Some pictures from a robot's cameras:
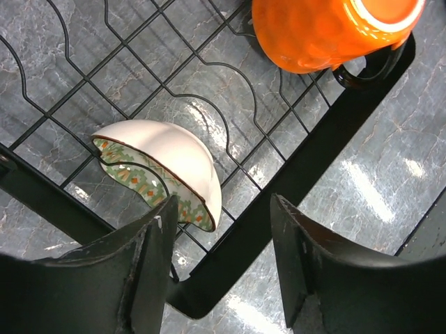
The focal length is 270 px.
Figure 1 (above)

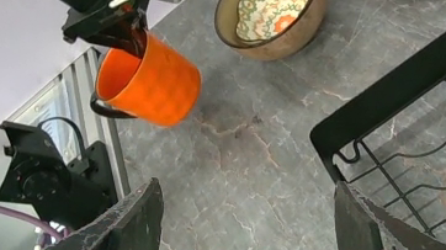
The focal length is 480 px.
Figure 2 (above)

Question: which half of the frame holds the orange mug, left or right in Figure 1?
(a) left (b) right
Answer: b

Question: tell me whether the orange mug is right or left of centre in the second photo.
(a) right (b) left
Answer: b

